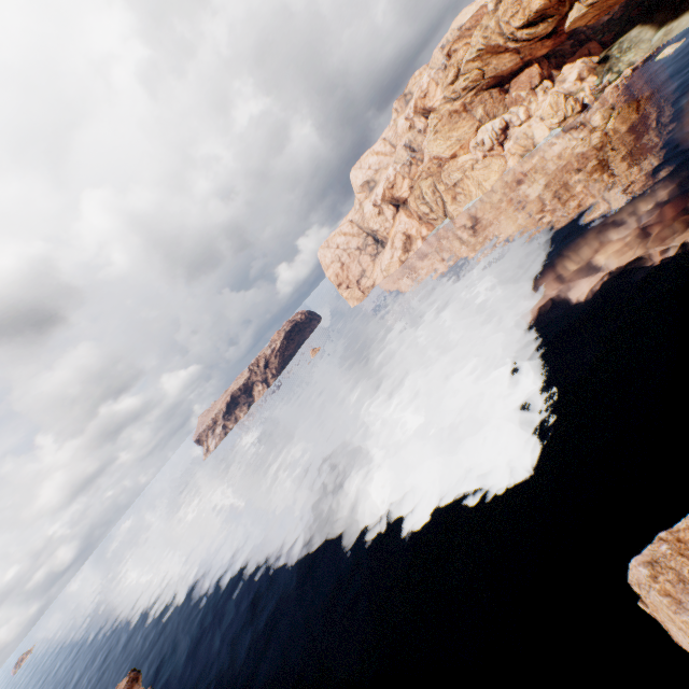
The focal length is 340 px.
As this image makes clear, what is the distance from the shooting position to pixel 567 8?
262ft

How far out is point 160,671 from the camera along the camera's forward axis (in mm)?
58812

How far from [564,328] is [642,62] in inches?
3316

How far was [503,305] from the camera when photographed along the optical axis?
174 ft

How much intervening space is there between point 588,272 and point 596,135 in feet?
150

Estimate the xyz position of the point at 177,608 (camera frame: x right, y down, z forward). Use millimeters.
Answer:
(-35079, 55381, 72188)

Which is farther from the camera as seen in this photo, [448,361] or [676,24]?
[676,24]

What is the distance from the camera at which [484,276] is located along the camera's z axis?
65.5 meters

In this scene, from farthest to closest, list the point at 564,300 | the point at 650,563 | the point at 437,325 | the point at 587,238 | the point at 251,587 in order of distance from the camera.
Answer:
the point at 437,325 > the point at 251,587 > the point at 587,238 > the point at 564,300 > the point at 650,563

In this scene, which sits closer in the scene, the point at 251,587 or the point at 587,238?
the point at 587,238

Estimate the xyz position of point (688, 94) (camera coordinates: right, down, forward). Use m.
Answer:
(52.79, -38.42, 52.88)

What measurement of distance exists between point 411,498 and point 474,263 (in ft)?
175

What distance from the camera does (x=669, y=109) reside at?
54.3m

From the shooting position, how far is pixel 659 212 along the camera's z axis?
131ft

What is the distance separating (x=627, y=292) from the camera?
3556 cm

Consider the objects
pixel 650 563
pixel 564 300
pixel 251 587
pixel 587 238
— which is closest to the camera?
pixel 650 563

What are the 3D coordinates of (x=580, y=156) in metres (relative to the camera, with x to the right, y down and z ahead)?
(47.12, -37.46, 68.69)

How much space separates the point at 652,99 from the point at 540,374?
62.2 metres

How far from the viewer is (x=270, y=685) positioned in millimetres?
36969

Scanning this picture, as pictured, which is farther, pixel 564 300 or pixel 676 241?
pixel 564 300

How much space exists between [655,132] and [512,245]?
79.7 feet

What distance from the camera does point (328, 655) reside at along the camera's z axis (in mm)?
33719

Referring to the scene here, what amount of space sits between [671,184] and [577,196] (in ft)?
57.7
